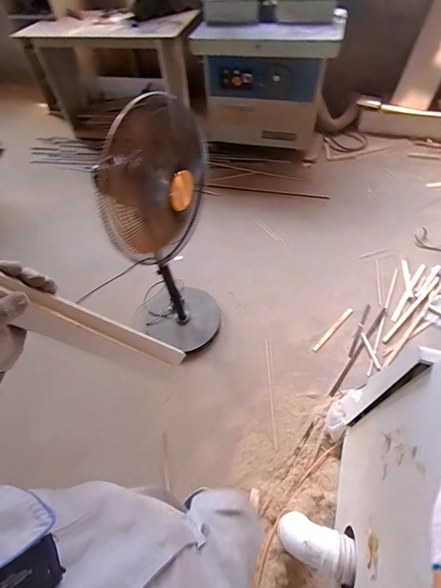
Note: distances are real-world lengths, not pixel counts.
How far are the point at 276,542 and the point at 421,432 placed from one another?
0.84 meters

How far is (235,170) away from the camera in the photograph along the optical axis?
8.991 feet

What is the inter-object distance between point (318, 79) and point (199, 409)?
2349mm

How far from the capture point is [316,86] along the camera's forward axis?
87.45 inches

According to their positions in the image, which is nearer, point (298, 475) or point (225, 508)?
point (225, 508)

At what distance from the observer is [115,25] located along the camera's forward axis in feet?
6.50

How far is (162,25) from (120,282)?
1.74 meters

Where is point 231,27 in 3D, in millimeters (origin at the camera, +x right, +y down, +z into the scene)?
(70, -1661, 1878)

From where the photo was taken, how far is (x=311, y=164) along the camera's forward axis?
263.6 cm

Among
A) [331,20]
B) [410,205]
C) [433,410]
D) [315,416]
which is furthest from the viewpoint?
[410,205]

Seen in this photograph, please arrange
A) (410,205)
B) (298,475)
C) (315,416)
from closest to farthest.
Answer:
(298,475), (315,416), (410,205)

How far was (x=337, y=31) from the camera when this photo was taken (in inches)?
74.00

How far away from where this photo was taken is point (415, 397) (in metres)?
0.79

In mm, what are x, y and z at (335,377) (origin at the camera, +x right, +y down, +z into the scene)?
(595, 433, 1624)

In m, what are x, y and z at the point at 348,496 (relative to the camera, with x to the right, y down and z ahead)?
(0.454, 0.722, 1.131)

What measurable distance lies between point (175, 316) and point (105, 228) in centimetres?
84.8

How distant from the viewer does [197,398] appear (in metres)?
1.63

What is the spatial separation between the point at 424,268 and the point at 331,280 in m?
0.58

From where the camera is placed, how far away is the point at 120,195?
1.04 m

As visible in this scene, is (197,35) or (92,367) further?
(197,35)

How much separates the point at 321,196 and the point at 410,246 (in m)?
0.77

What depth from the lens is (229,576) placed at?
23.14 inches

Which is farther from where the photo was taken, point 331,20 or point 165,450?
point 331,20
